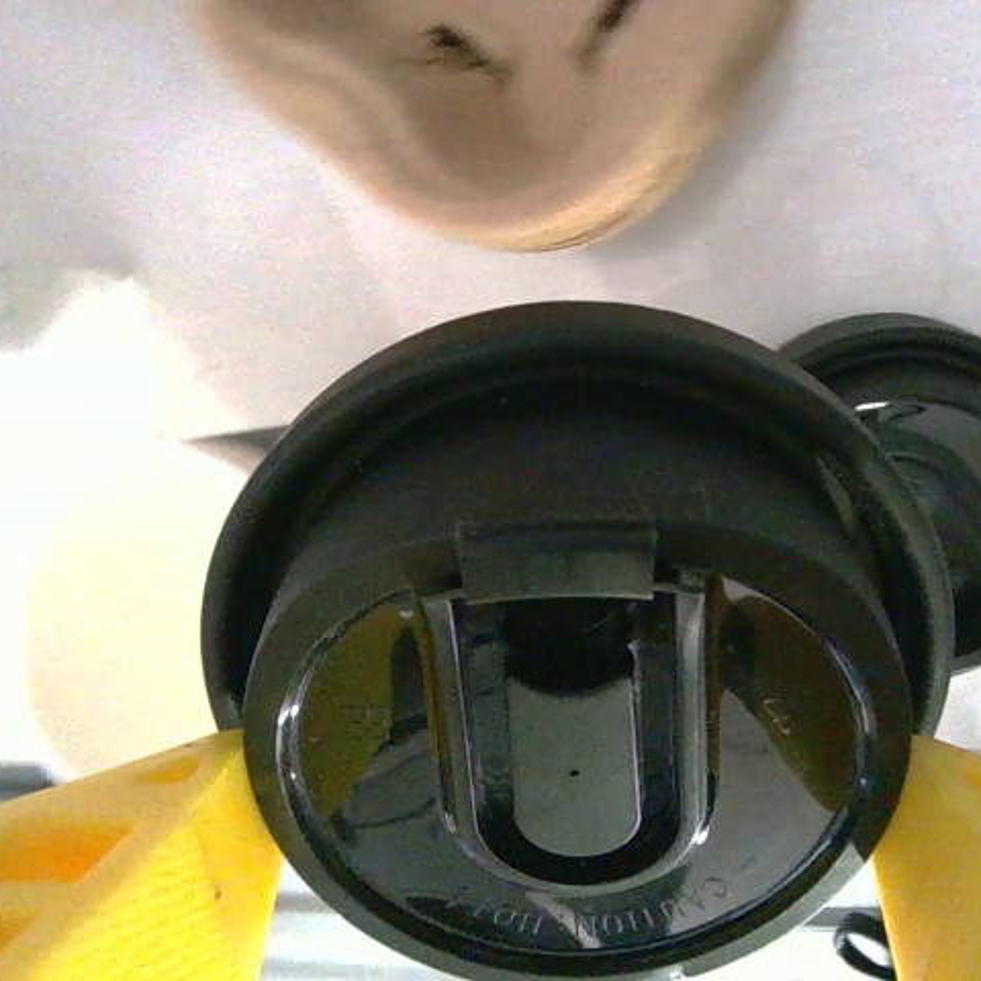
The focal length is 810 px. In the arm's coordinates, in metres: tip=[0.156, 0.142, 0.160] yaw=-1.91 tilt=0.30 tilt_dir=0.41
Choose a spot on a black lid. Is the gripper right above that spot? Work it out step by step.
Black lid: pixel (575, 616)
Going straight down, the gripper lands at: (581, 777)
Gap right in the image ≈ 0.001 m
Gap up in the image ≈ 0.026 m
Image right, in the arm's axes = (cos(yaw), sin(yaw)) = (cos(-1.91), sin(-1.91)) = (-0.333, -0.943)
Image up, in the arm's axes = (-sin(yaw), cos(yaw)) = (0.943, -0.333)
Move = gap right × image right + gap up × image up = 0.001 × (-0.333, -0.943) + 0.026 × (0.943, -0.333) = (0.024, -0.010) m
Target = tip + move = (0.156, 0.142) + (0.024, -0.010) = (0.180, 0.132) m
Distance to move = √(0.024² + (-0.010)²) = 0.026 m
Lined up (within 0.02 m)? 0.026 ≥ 0.02, so no
